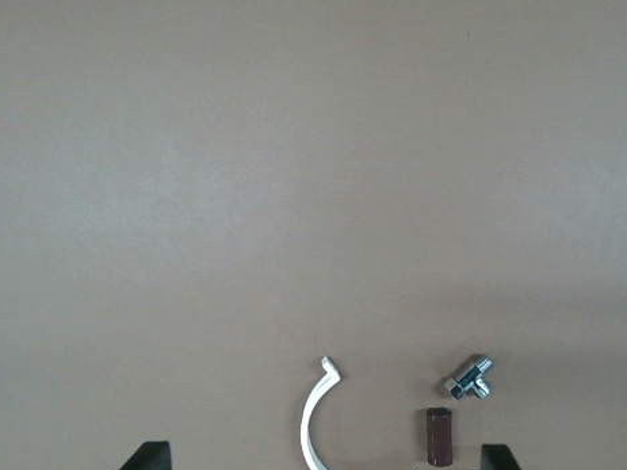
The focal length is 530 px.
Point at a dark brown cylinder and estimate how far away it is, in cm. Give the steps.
Pixel: (440, 455)
Opposite edges: (439, 408), (439, 466)
Span in the image = 466 − 408 = 58 px
Real span ≈ 6.6 cm
Distance from the camera = focal length × real span / span in the image = 530 × 6.6 / 58 = 60.3 cm
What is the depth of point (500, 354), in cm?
61.5
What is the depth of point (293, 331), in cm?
60.4
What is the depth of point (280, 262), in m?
0.599
